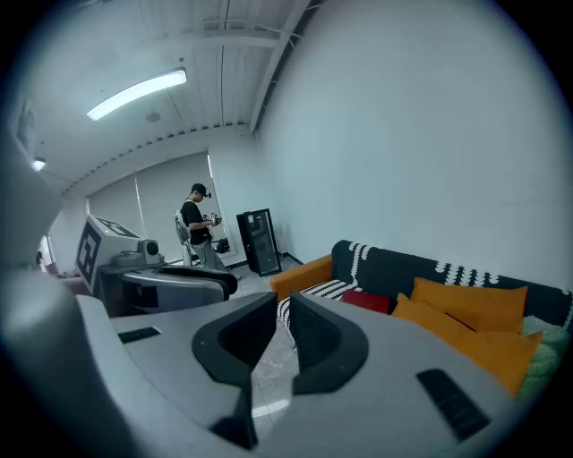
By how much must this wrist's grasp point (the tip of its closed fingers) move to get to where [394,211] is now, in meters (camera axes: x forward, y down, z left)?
(0.541, -0.147, -0.625)

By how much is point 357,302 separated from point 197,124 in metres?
3.499

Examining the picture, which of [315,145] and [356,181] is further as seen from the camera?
[315,145]

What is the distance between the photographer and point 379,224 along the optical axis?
2.501 feet

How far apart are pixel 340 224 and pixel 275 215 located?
1722mm

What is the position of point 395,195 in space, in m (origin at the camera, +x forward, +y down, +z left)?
(0.621, -0.181, -0.608)

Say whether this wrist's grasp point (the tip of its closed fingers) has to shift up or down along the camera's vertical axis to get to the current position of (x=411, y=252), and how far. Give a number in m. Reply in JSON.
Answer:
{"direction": "down", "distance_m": 0.084}

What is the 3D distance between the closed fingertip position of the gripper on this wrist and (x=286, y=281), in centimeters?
95.1

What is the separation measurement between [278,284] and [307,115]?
154.4 centimetres

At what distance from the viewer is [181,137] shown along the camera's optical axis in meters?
2.057

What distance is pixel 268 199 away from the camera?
2.715m

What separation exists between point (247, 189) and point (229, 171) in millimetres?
517

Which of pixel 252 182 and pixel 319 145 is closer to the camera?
pixel 319 145

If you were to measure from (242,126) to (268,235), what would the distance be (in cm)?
238.8

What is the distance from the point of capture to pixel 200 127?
2.080m

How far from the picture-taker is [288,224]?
221.0 cm

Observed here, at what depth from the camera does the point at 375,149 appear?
64.5 centimetres

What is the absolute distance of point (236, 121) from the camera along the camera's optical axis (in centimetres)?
225.4

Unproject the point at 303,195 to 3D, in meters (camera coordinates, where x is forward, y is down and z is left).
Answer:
(1.547, -0.381, -0.212)

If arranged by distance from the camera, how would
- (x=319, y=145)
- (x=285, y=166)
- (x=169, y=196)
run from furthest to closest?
1. (x=169, y=196)
2. (x=285, y=166)
3. (x=319, y=145)

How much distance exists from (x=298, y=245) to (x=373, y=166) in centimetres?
155.5

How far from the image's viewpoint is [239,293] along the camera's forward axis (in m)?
1.804

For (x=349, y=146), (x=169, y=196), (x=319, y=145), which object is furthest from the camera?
(x=169, y=196)

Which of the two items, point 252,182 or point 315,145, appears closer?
point 315,145

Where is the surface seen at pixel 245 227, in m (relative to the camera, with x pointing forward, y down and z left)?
(2.095, -0.005, 0.634)

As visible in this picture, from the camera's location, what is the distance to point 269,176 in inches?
97.03

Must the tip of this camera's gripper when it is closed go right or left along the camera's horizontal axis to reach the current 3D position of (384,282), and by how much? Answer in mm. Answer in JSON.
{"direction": "right", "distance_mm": 607}
